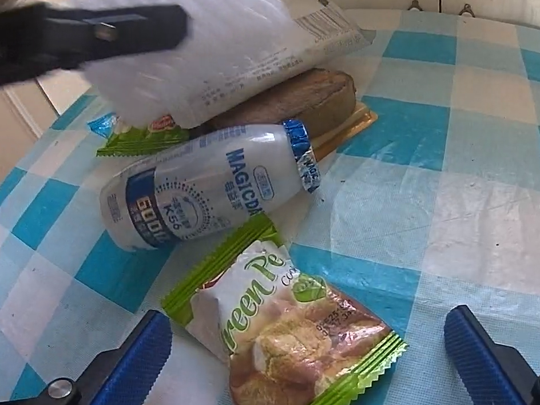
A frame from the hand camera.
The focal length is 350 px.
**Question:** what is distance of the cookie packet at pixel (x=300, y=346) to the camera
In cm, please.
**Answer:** Approximately 10.3 cm.

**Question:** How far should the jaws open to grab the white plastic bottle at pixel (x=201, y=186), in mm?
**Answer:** Approximately 39 mm.

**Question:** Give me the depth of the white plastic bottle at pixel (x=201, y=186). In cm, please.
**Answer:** Approximately 13.3 cm.

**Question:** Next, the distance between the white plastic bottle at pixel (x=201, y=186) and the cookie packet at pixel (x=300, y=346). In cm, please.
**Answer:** Approximately 7.1 cm.

